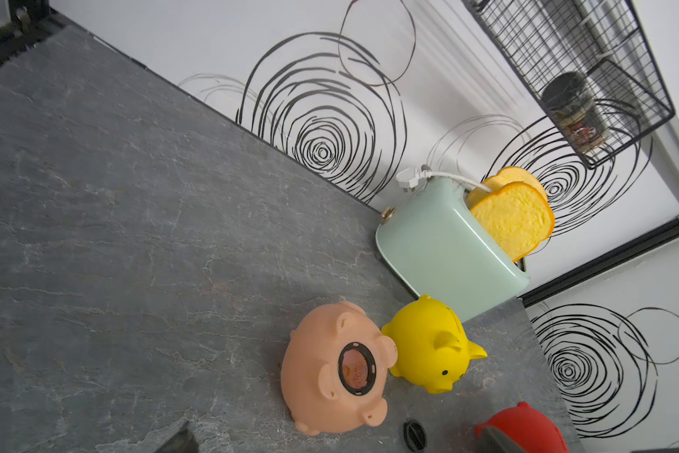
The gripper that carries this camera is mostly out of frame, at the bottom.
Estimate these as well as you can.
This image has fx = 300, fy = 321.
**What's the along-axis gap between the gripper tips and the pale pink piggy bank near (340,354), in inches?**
5.7 inches.

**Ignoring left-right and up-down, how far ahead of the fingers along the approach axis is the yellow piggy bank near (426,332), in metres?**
0.248 metres.

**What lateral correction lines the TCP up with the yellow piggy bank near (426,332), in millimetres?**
Right by 117 millimetres.

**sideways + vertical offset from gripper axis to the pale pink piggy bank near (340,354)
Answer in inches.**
Right by 0.2 inches / down by 3.8 inches.

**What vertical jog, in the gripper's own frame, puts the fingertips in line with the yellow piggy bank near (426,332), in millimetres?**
Down by 154 millimetres.

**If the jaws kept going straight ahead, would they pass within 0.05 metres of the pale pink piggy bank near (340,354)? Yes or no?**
No.

